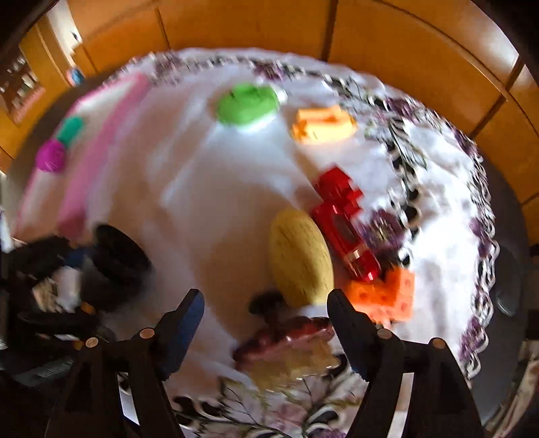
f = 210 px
Not the length, the width: how wide is the yellow oval brush at pixel (x=299, y=256)?
[A] 23 mm
[B] 77 mm
[C] 42 mm
C

Ranking the dark red perfume bottle at pixel (x=289, y=340) and the orange block at pixel (x=383, y=296) by distance from the camera, which comes out farther?
[A] the dark red perfume bottle
[B] the orange block
B

